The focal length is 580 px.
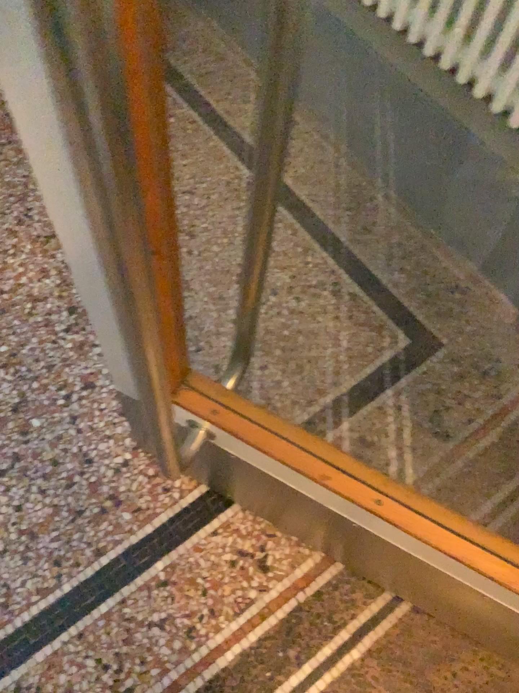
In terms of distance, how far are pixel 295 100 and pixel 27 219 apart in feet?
2.57

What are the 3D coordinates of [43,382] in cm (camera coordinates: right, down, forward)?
(-46, 9, 123)

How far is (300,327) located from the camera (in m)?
1.34

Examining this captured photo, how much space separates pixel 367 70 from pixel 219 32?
2.05 feet

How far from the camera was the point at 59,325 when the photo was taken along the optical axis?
1.30 m

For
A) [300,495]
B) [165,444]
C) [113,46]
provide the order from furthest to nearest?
[300,495], [165,444], [113,46]

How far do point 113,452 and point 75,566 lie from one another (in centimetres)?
22

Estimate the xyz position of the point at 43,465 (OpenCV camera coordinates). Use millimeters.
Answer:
(-430, 251, 1151)

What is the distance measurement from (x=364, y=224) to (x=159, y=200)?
43.4 inches

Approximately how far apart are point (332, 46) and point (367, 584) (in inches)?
49.6

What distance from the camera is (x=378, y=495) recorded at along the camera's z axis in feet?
2.40

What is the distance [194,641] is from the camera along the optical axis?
40.2 inches

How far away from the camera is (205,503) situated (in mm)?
1136

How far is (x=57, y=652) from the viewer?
100 centimetres

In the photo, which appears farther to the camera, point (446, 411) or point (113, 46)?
point (446, 411)

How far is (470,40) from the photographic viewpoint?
1.07m

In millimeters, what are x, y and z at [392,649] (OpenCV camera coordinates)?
(240, 557, 1037)

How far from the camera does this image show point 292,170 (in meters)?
1.57

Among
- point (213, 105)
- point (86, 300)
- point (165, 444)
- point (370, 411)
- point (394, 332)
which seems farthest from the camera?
point (213, 105)

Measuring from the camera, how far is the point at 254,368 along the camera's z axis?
1.28 m

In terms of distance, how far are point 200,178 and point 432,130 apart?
0.59m

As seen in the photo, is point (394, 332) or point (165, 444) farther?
point (394, 332)

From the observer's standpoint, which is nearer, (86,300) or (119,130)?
(119,130)
